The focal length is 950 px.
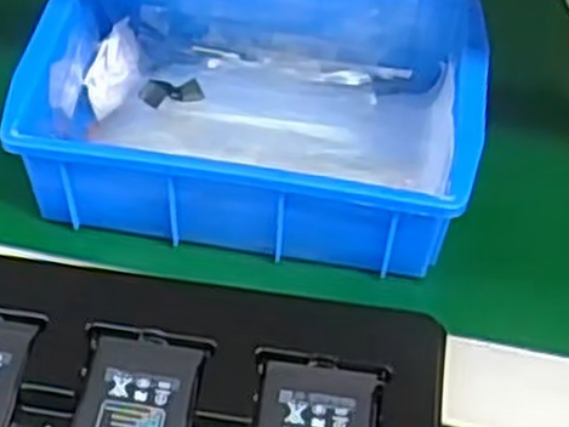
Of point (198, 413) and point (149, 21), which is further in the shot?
point (149, 21)

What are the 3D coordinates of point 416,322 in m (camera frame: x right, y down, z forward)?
(0.054, 0.044, 0.395)

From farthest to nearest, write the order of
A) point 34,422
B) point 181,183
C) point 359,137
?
point 359,137 > point 181,183 > point 34,422

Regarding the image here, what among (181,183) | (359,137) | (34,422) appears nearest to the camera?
(34,422)

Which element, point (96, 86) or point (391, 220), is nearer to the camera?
point (391, 220)

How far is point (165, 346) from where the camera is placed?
1.253 ft

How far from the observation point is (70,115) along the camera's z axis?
0.47m

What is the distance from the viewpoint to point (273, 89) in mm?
471

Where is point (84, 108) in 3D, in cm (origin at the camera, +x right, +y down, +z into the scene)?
(-10.1, -5.3, 47.4)

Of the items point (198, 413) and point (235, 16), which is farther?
point (235, 16)

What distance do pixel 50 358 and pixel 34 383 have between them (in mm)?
12

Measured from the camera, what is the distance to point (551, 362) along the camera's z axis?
40.8cm

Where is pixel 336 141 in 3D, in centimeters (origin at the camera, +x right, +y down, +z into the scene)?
(2.4, -3.4, 45.1)

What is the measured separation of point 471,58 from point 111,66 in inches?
6.97

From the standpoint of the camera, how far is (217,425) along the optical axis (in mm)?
364

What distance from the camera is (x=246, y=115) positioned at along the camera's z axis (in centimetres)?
45.9

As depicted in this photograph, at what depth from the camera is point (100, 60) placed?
18.72 inches

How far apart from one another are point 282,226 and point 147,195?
60 millimetres

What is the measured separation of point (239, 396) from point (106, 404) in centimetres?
5.2

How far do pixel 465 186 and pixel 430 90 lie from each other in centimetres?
11.5

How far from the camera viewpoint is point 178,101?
1.505ft

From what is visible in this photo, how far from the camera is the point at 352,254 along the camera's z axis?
0.42 metres

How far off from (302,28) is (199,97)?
7.4cm
